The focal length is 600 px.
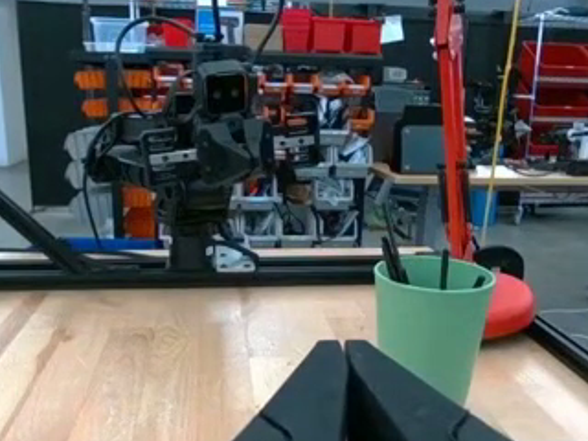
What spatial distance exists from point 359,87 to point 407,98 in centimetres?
24.2

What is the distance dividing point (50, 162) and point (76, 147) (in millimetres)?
1113

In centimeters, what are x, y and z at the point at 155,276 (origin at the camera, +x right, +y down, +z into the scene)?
(-17.6, 7.2, 74.7)

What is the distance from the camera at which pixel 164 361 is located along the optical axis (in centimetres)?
55.0

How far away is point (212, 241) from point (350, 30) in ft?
5.545

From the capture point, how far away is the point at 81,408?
18.36 inches

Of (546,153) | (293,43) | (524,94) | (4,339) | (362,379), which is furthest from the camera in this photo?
(524,94)

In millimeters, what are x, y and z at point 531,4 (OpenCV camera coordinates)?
(1896, -1716, 4903)

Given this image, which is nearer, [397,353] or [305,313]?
[397,353]

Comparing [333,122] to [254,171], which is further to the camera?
[333,122]

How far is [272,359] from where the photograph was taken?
1.840 ft

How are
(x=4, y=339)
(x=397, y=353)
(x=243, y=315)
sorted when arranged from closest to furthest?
(x=397, y=353) < (x=4, y=339) < (x=243, y=315)

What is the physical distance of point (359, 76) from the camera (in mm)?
2278

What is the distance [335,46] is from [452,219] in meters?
1.759

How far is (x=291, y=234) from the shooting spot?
95.15 inches

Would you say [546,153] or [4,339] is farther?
[546,153]

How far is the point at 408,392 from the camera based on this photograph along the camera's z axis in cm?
8.1

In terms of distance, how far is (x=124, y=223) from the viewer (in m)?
2.709

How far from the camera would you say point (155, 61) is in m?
2.434

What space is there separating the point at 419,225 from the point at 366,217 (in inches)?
10.22

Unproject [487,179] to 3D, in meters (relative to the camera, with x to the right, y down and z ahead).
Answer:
(0.732, -0.153, 2.285)

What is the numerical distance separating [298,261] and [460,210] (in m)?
0.264

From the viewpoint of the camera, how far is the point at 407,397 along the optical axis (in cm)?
7.8
